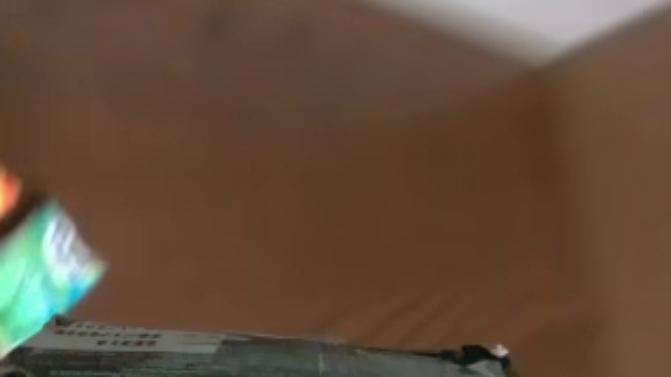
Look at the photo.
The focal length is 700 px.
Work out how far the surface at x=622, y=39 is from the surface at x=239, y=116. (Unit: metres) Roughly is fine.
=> 0.55 m.
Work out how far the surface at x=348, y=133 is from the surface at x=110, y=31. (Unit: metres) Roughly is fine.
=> 0.23 m.
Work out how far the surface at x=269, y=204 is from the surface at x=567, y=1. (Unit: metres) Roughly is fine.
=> 0.45 m.
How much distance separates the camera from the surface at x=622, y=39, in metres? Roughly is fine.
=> 0.89 m.
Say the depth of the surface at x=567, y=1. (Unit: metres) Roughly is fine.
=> 0.80 m.
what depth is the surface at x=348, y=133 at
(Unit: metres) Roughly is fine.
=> 0.62 m.
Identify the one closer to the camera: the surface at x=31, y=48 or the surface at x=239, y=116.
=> The surface at x=31, y=48.
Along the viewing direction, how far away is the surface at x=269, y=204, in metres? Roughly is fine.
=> 0.53 m.
